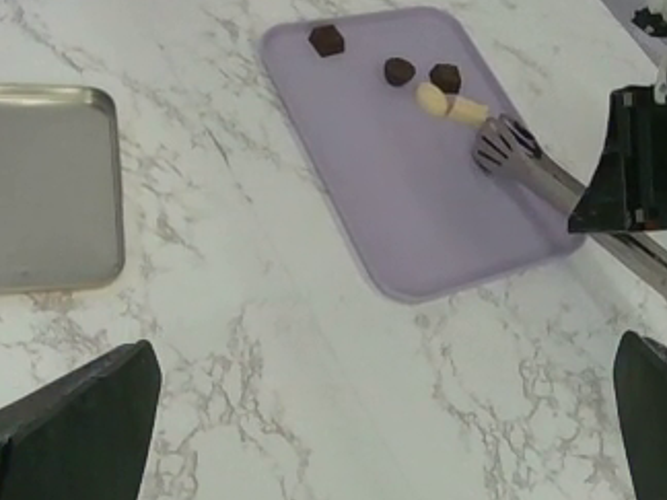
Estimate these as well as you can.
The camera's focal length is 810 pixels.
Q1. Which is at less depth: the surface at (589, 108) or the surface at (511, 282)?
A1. the surface at (511, 282)

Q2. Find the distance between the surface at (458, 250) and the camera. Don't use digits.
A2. sixty-eight centimetres

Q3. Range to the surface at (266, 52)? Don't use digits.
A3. seventy-five centimetres

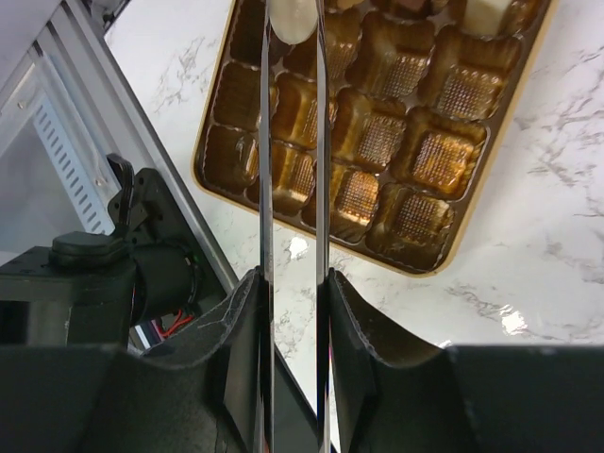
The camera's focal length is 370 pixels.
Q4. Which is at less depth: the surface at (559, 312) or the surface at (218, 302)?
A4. the surface at (559, 312)

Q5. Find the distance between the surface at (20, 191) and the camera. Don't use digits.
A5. forty-three centimetres

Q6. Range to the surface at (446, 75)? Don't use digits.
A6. twenty-three centimetres

